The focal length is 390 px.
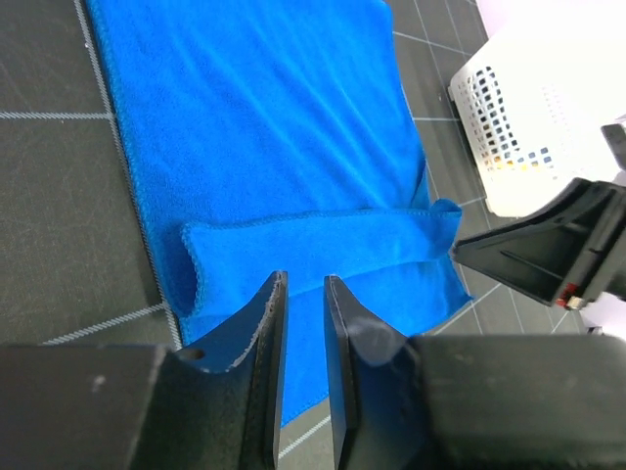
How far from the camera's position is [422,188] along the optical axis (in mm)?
389

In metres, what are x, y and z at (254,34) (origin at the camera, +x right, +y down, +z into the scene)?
(-0.045, -0.153, 0.289)

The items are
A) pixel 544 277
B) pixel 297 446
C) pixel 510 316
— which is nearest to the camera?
pixel 297 446

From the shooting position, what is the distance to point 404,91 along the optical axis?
43.0 cm

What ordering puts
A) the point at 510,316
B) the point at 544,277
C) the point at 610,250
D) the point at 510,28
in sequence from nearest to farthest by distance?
the point at 610,250 → the point at 544,277 → the point at 510,28 → the point at 510,316

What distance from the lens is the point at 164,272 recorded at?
0.205m

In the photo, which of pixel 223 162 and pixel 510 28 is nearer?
pixel 223 162

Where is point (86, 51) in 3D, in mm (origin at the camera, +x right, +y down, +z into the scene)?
(-126, -102, 210)

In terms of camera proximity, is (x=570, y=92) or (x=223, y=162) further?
(x=570, y=92)

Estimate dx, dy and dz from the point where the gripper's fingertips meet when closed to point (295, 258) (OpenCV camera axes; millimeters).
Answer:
(-9, -4, 108)

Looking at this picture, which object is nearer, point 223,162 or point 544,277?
point 223,162

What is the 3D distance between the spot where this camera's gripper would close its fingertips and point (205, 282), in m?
0.078

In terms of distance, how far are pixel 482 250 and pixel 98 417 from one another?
1.066 feet

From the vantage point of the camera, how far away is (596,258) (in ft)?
0.916

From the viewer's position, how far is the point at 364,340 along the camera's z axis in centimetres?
8.3

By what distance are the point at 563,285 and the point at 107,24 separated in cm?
35.2

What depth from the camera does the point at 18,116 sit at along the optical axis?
0.182 m

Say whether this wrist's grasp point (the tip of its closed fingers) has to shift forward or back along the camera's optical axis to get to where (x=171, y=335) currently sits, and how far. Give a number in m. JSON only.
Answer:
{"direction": "forward", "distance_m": 0.055}

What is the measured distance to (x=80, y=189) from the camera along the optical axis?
0.192 metres

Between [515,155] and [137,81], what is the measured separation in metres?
0.414

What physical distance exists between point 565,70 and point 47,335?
21.70 inches

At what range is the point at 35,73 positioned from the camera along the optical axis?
191mm

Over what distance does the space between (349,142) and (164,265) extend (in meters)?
0.195

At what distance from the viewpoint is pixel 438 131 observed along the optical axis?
462 mm

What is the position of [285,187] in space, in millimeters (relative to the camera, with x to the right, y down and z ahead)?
(-20, -35, 274)

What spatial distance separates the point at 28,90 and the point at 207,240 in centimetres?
11.3

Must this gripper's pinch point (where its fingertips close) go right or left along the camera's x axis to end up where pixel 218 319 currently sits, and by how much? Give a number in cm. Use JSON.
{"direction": "left", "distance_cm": 5.1}
